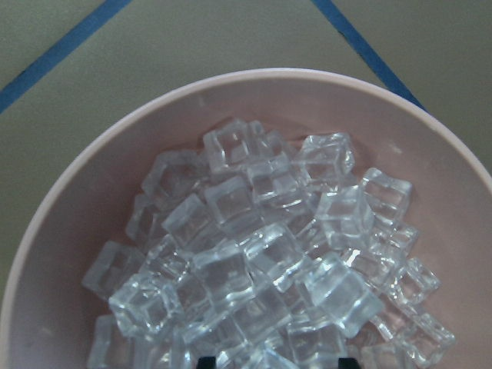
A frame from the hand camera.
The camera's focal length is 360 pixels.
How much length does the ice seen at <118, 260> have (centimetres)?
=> 2.6
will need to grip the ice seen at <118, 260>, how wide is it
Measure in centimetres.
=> 1.7
